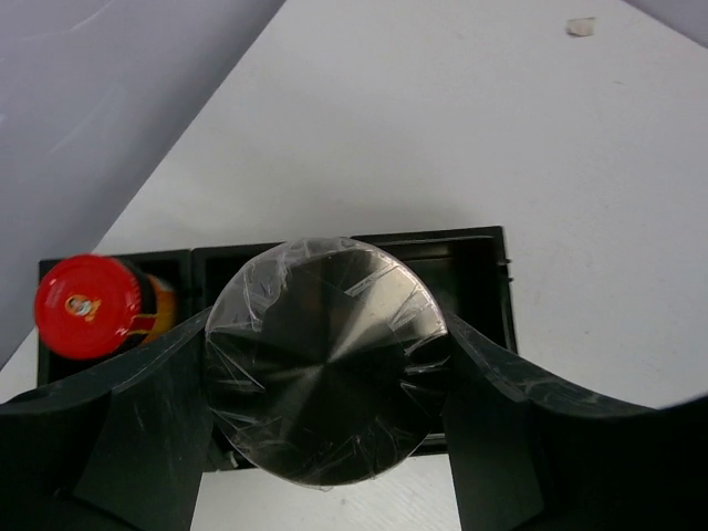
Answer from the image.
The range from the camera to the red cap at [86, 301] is 26.7 cm.
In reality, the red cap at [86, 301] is 6.5 cm wide.
